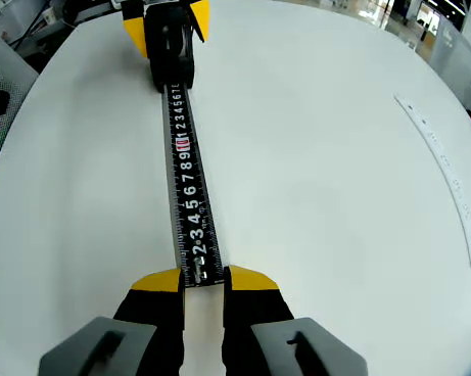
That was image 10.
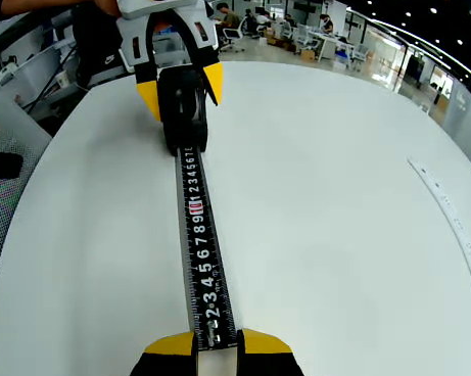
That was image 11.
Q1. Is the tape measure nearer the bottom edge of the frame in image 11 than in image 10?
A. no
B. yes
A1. B.

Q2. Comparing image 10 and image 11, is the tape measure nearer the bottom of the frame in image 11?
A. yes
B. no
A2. A.

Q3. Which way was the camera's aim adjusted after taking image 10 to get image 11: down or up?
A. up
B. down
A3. A.

